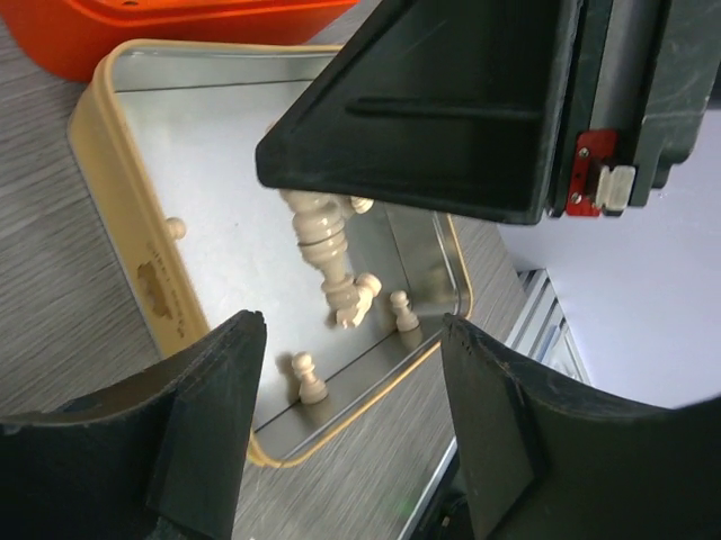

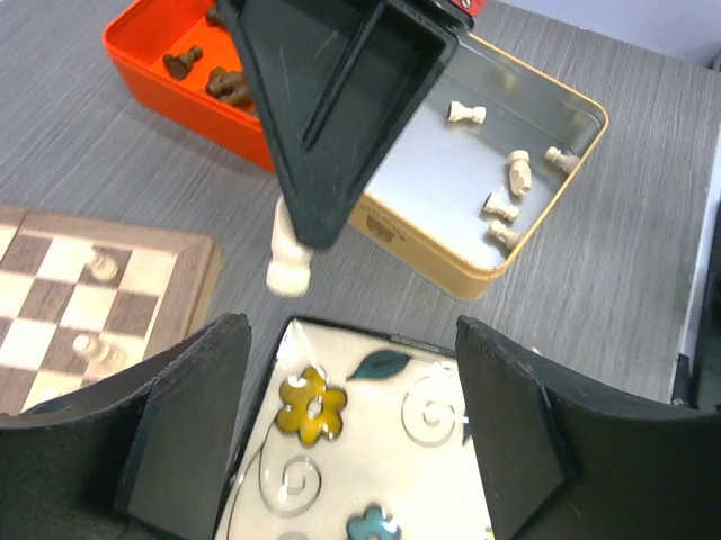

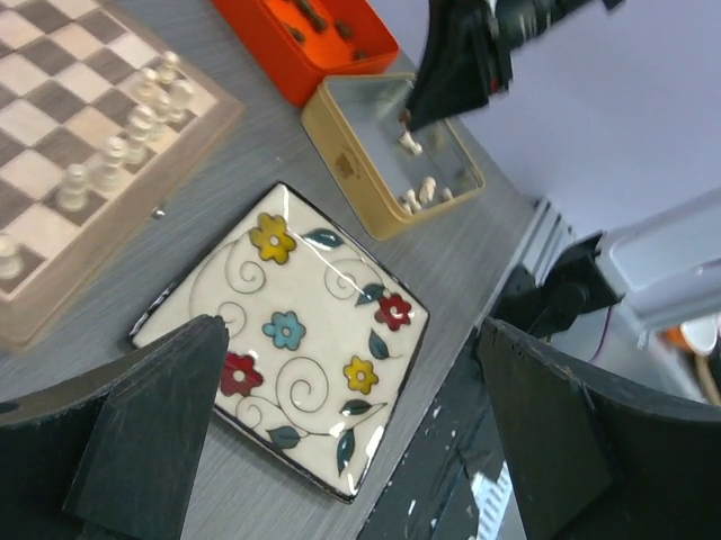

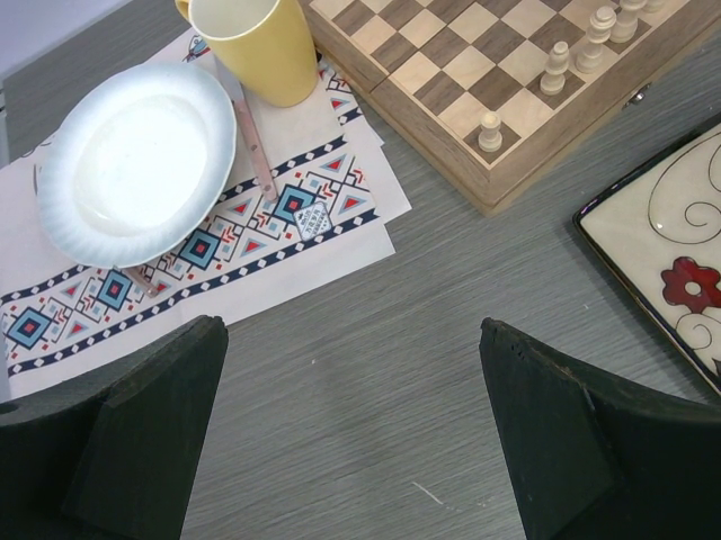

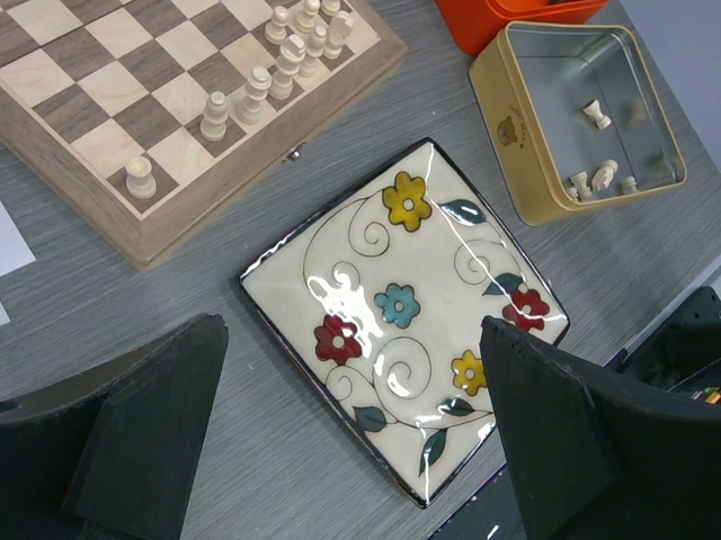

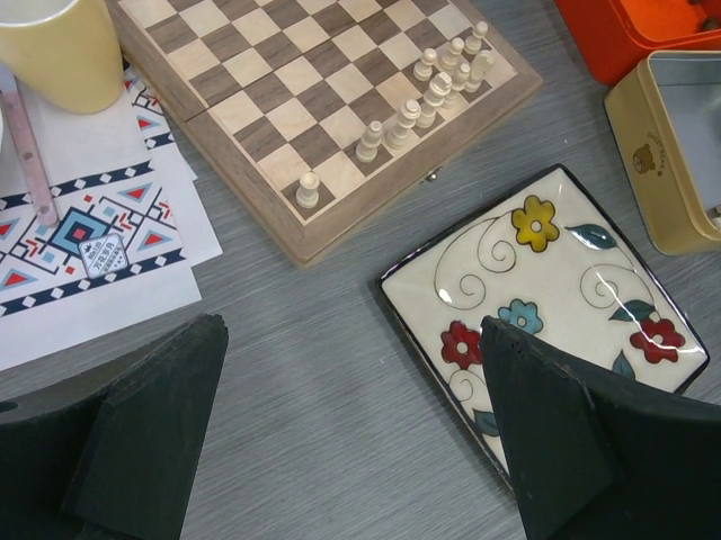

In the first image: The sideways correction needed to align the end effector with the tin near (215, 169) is 7.4 cm to the left.
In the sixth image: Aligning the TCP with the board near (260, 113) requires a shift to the left.
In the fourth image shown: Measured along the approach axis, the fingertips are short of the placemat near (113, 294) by 16.9 cm.
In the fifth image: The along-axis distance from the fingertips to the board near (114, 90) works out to 19.2 cm.
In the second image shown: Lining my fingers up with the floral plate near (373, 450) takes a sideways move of 1.1 cm to the right.
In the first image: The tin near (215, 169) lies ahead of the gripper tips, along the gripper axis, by 11.4 cm.
